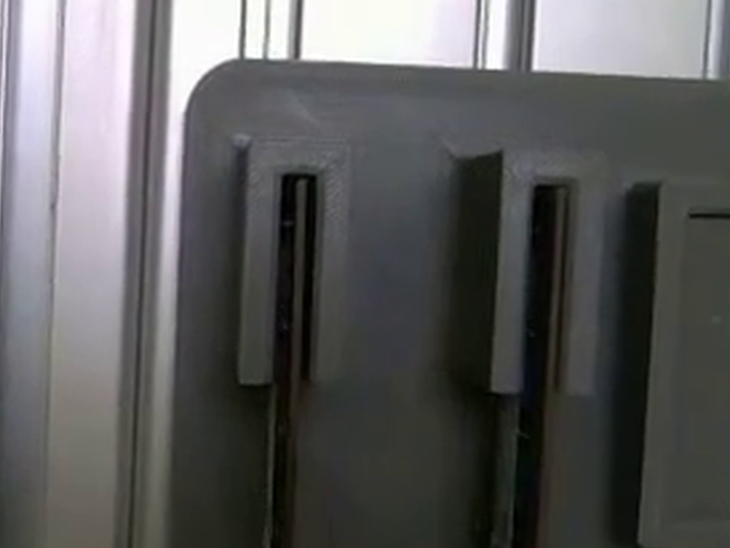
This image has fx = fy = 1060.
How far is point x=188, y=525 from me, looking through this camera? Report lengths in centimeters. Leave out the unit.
17.2
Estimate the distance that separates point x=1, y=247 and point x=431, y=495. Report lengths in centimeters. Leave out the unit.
8.2
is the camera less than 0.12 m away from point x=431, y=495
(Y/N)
N
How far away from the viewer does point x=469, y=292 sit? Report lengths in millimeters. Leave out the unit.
172
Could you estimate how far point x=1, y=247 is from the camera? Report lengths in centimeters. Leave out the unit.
17.0
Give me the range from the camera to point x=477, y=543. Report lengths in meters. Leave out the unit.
0.178
